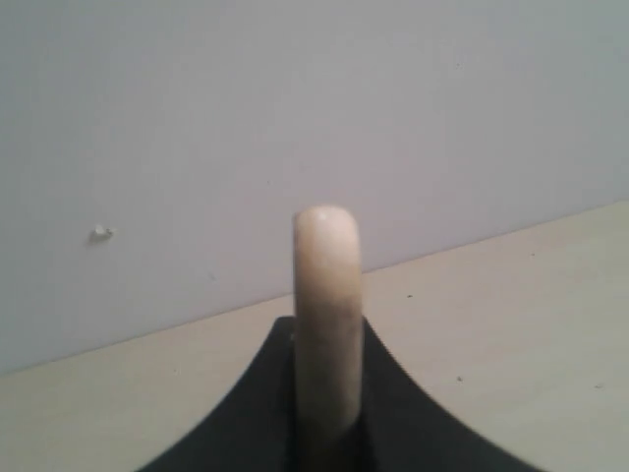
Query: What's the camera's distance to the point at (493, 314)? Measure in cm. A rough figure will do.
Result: 38 centimetres
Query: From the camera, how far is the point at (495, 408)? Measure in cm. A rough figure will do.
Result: 31 centimetres
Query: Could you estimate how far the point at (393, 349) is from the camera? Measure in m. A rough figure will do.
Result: 0.38 metres
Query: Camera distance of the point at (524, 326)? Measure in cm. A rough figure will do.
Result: 36 centimetres
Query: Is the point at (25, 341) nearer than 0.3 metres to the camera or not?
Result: no
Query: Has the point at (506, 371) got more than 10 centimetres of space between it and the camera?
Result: yes
